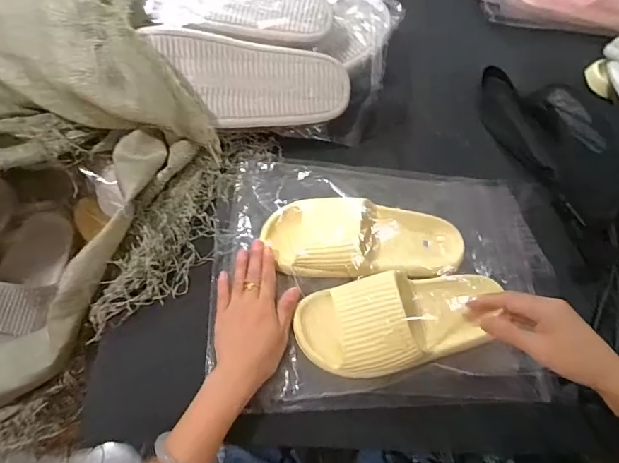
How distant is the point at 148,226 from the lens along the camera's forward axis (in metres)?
0.476

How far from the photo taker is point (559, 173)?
573 millimetres

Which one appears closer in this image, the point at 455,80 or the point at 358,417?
the point at 358,417

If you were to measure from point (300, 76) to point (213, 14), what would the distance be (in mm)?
134

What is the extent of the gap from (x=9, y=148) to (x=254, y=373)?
0.461m

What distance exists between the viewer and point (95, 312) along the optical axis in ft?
1.516

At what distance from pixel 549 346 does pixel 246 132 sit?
1.453ft

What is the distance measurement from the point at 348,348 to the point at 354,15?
435mm

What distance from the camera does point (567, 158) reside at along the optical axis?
0.571 meters

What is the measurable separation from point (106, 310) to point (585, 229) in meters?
0.604

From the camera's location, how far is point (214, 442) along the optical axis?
380mm

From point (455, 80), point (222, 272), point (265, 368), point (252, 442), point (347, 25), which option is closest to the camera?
point (265, 368)

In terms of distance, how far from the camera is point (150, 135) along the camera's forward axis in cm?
52.5

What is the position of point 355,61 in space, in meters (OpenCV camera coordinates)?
(0.061, -0.230, 0.550)

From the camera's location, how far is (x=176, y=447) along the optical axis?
36.9 centimetres

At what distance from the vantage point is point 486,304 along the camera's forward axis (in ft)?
1.375

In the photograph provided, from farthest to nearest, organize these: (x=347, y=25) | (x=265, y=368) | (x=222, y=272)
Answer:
(x=347, y=25) → (x=222, y=272) → (x=265, y=368)

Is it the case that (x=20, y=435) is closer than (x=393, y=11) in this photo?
Yes

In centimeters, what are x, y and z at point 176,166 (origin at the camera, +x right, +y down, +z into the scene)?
(-16.8, -8.2, 51.5)

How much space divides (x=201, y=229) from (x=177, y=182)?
70mm

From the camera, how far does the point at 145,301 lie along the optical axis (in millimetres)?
469

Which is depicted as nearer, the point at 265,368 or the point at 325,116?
the point at 265,368

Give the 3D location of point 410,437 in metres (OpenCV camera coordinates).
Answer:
(0.138, 0.280, 0.554)
